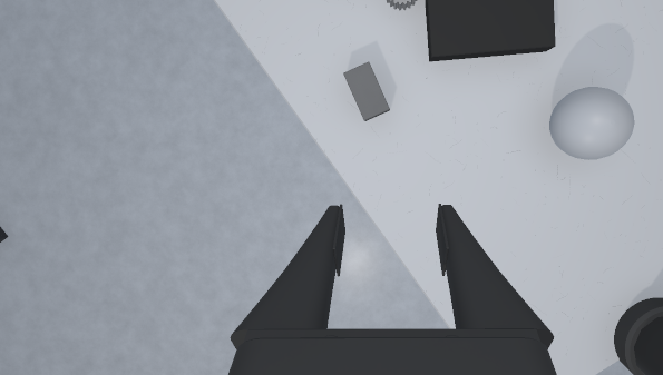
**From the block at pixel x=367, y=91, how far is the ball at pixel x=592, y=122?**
19.9 cm

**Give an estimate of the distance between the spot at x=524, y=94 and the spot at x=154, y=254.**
146.1 cm

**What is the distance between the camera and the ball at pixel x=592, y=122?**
24.6 cm

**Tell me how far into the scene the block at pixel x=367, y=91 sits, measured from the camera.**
32.1 cm

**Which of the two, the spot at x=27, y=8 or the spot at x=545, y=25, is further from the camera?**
The spot at x=27, y=8

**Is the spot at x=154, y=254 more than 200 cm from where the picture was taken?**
No

